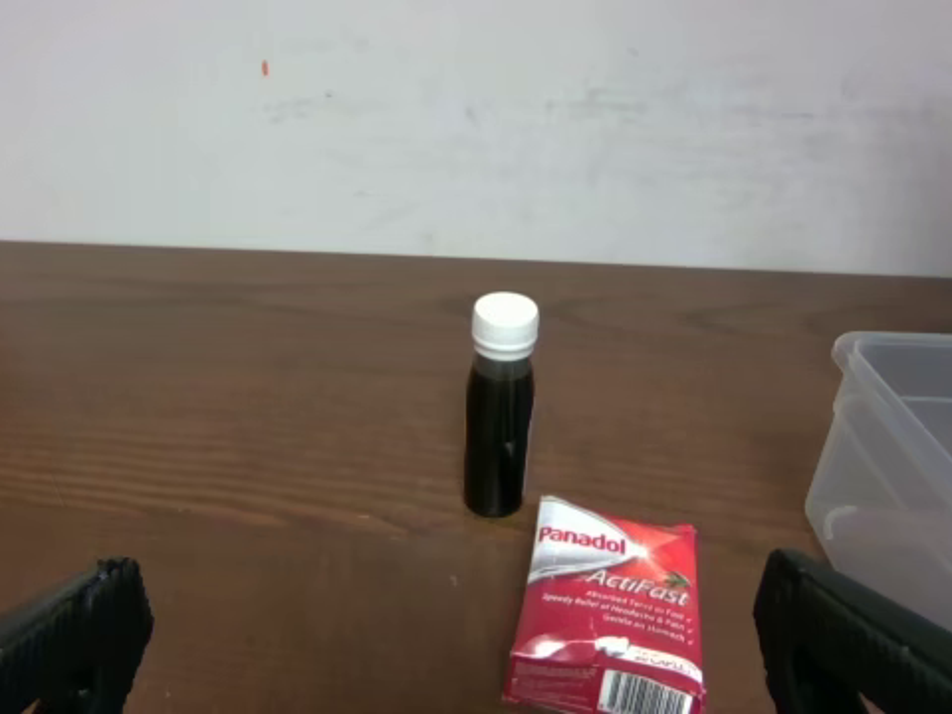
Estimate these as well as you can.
In the picture, would the white cap @ (504, 314) be moved right or left to get to the container @ (937, 498)?
right

Would the gripper fingertips be able to reach the red Panadol packet @ (605, 651) by moving at most 200 millimetres in a straight line? Write 1 for yes and 0 for no.
1

Ignoring left and right, is the white cap @ (504, 314) up or down from the container @ (937, 498) in the picture?
up

